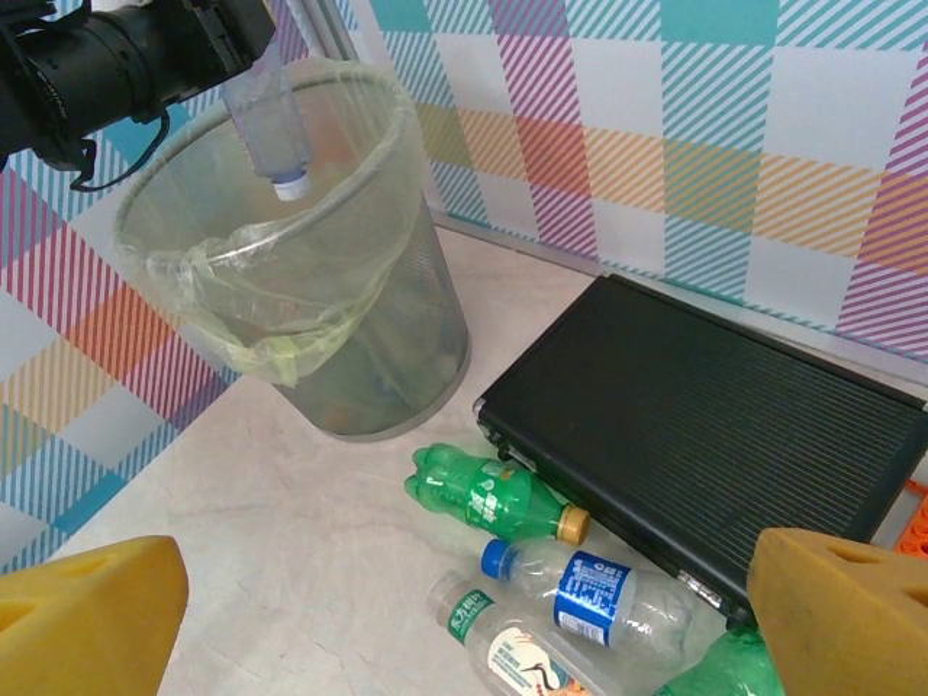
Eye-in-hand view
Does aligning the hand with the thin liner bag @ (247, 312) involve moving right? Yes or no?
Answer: No.
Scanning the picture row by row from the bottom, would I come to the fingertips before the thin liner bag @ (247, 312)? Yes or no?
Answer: Yes.
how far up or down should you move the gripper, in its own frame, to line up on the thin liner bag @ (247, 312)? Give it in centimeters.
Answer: Down: 8.2 cm.
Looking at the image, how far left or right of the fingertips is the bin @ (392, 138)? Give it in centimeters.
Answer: Left: 5.1 cm.
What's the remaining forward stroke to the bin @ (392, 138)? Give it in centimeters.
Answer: 37.5 cm.
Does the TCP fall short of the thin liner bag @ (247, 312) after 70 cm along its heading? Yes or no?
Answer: No.
